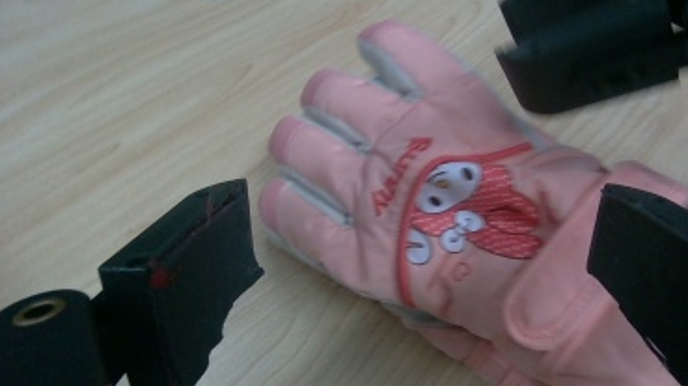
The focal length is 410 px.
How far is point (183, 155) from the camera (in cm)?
23.9
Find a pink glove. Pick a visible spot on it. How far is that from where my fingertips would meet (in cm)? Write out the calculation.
Where the fingertips would meet: pixel (418, 215), depth ~ 11.4 cm
Pink glove: pixel (431, 202), depth ~ 14.4 cm
Forward = object depth - fingertip depth = 14.4 - 11.4 = 3.0 cm
Right of the fingertips ~ 0.7 cm
Down from the fingertips ~ -0.3 cm
Straight-line distance = sqrt(forward**2 + right**2 + down**2) = sqrt(3.0**2 + 0.7**2 + (-0.3)**2) = 3.1 cm
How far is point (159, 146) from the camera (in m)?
0.242
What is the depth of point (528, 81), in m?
0.108
